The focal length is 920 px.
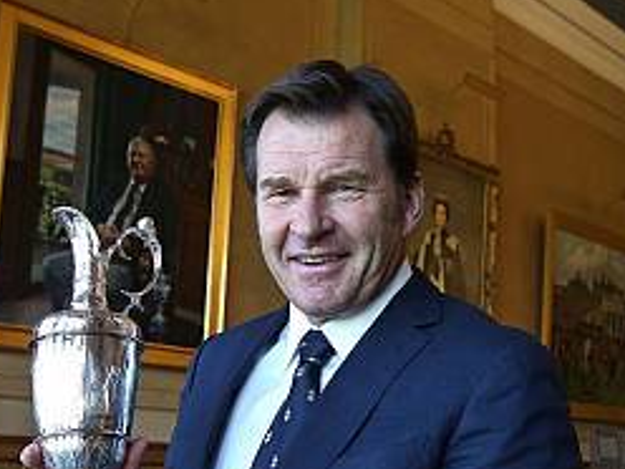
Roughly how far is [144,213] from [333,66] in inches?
169

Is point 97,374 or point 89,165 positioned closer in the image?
point 97,374

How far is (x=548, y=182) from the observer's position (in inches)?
338

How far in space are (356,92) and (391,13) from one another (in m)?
5.85

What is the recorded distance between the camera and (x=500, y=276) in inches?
310

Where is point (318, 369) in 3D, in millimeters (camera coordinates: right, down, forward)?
(9, 169, 1156)

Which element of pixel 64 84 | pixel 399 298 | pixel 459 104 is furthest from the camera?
pixel 459 104

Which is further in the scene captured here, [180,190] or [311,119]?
[180,190]

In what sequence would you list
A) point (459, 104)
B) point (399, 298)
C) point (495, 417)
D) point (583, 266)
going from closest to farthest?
1. point (495, 417)
2. point (399, 298)
3. point (459, 104)
4. point (583, 266)

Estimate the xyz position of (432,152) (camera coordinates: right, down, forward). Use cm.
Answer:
(88, -59, 676)

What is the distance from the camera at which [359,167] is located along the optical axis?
45.8 inches

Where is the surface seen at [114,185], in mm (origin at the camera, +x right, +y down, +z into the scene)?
(-1056, -252, 5317)

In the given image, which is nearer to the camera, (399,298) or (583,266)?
(399,298)

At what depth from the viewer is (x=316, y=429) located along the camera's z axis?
41.8 inches

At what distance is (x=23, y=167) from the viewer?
197 inches

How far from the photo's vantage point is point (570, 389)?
8.18 metres

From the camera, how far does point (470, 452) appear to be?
985 millimetres

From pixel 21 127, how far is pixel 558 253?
5004 millimetres

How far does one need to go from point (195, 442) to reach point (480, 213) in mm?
6067

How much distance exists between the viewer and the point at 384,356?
1.10 meters

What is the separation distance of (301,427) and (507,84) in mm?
7589

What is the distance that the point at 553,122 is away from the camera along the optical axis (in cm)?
874

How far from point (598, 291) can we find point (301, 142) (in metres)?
8.01
